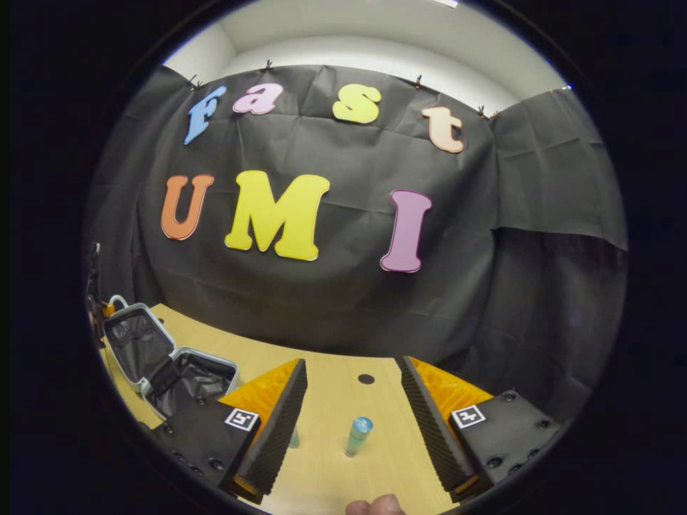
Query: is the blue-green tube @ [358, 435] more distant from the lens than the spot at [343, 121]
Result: no
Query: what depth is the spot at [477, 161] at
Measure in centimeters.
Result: Looks like 87.8 centimeters.
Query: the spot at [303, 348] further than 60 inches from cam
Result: no
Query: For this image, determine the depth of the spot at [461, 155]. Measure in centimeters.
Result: Close to 86.0 centimeters.
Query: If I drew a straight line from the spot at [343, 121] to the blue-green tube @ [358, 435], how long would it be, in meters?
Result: I get 1.142 meters.
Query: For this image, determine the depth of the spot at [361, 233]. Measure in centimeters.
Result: I'd estimate 82.0 centimeters.
